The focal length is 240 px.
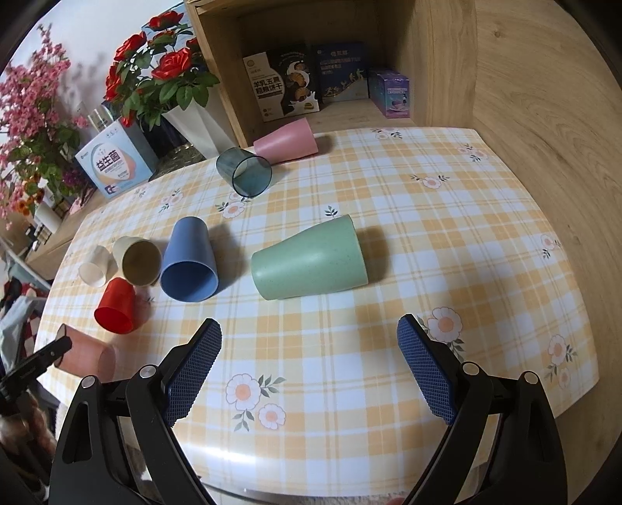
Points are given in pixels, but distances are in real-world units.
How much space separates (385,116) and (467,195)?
36.5cm

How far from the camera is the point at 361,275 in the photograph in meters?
0.21

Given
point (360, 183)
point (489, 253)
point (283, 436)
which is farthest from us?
point (360, 183)

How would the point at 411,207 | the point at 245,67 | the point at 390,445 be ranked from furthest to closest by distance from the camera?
the point at 245,67 > the point at 411,207 > the point at 390,445

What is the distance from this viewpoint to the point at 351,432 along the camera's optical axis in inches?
6.72

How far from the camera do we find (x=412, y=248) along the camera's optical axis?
26.8 cm

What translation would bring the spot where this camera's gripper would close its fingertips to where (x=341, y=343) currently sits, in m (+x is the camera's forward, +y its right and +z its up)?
(0.094, 0.032, -0.047)

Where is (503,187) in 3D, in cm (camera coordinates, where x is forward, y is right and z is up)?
(29.8, 33.9, 12.3)

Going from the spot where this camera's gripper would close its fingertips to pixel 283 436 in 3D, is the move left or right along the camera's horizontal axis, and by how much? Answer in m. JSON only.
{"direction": "left", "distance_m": 0.022}

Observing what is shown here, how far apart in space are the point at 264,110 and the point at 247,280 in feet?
1.84

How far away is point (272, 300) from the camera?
0.870 ft

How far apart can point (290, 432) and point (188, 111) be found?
22.96 inches

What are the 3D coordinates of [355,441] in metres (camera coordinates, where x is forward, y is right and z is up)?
(0.165, 0.044, -0.163)

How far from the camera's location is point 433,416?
161 millimetres

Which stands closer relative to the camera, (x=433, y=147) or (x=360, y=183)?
(x=360, y=183)

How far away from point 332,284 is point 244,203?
230 mm

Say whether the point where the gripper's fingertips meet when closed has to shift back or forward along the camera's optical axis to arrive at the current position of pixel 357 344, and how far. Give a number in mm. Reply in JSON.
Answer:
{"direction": "forward", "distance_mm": 90}

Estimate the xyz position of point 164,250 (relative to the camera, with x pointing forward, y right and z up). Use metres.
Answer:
(0.357, -0.242, 0.013)

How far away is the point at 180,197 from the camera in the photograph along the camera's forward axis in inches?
17.38

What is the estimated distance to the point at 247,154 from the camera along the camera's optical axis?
0.35 m

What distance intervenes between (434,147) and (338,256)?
13.97 inches

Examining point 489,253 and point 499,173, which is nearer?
point 489,253

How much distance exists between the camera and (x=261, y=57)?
18.39 inches

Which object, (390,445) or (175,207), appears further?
(175,207)

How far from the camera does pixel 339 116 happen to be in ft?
1.88

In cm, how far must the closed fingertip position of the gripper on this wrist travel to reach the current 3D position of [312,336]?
11.2

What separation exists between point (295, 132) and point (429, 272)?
30.8 centimetres
